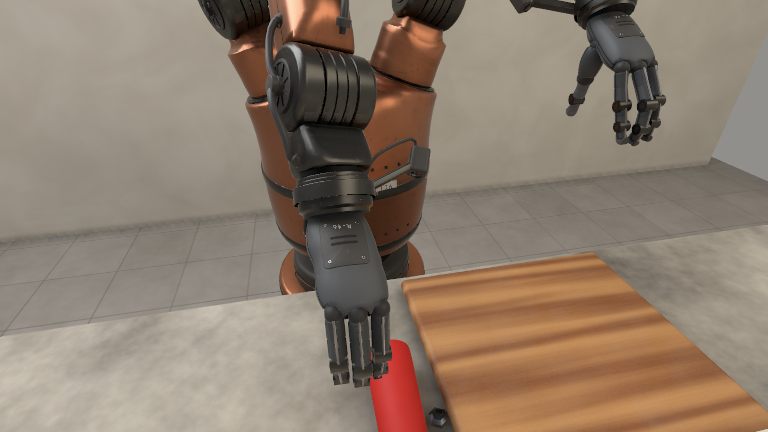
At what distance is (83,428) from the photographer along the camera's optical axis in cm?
43.8

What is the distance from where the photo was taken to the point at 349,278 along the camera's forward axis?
0.936 feet

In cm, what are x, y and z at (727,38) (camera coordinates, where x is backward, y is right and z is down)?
(-231.6, 198.9, -102.8)

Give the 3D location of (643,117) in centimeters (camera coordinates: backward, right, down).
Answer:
(-41.4, 26.9, -10.2)

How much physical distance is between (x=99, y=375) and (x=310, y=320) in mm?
263

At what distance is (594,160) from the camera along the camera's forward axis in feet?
8.43

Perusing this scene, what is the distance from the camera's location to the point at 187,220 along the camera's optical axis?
2.20 m

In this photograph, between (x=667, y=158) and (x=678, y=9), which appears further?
(x=667, y=158)

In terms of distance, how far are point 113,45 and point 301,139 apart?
1909 mm

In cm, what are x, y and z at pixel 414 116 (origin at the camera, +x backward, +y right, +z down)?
(-76.1, 5.8, -18.9)

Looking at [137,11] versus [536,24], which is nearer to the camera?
[137,11]

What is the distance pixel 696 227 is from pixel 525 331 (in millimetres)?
2172

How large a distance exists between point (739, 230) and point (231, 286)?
169.1 cm

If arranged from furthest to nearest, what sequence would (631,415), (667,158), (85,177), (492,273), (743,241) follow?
(667,158), (85,177), (743,241), (492,273), (631,415)

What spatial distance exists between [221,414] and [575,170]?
2.61 meters

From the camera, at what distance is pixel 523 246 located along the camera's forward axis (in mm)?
1988

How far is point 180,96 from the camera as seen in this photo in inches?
73.62

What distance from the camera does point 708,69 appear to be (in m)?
2.40

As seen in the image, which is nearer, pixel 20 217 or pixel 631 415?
pixel 631 415

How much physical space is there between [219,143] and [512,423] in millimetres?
1956

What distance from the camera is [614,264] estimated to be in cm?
67.4

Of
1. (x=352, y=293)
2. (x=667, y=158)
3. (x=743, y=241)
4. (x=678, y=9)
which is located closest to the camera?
(x=352, y=293)

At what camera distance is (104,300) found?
1.68m
